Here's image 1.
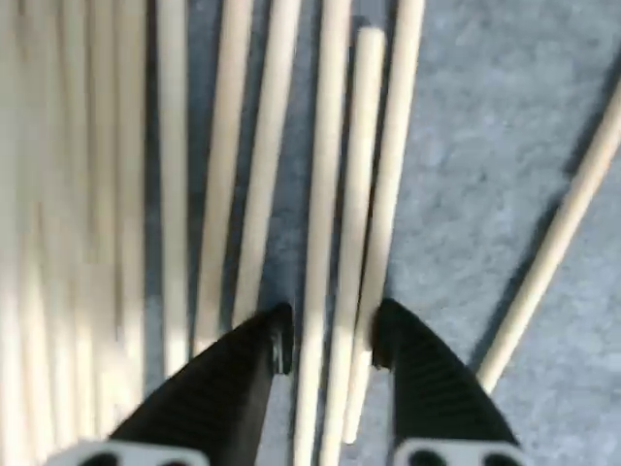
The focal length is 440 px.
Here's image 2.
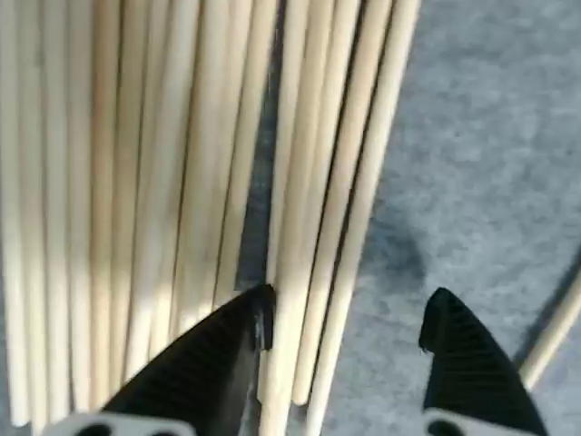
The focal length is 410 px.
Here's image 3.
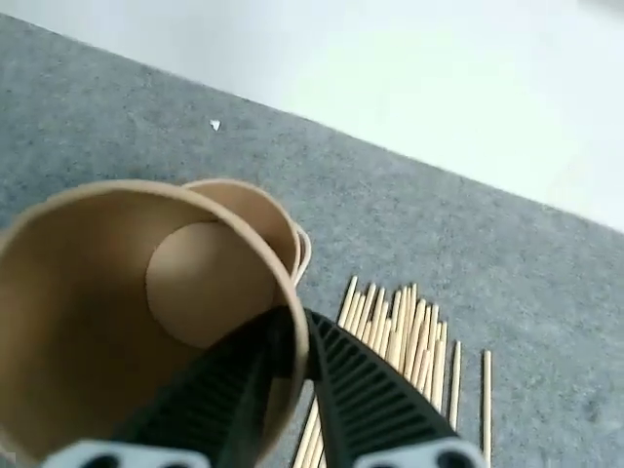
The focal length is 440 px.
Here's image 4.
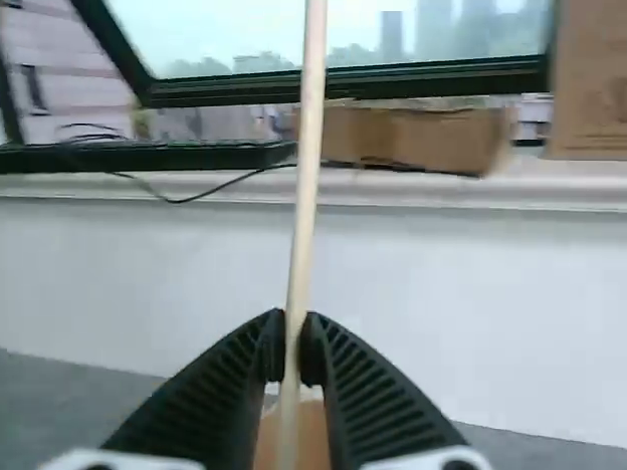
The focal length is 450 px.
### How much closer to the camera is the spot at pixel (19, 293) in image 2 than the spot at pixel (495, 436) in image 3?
241 millimetres

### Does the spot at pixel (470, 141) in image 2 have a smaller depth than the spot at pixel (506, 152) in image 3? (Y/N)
Y

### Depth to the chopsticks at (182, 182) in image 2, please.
115 millimetres

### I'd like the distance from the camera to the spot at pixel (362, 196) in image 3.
440 millimetres

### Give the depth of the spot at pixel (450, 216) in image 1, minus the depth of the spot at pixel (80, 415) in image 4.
-393 millimetres

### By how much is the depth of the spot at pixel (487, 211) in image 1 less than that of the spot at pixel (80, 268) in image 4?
451 millimetres

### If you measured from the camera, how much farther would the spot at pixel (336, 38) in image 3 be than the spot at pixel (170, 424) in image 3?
305 millimetres

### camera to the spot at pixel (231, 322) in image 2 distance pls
103 millimetres

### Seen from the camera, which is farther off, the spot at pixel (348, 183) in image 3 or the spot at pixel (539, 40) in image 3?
The spot at pixel (348, 183) in image 3

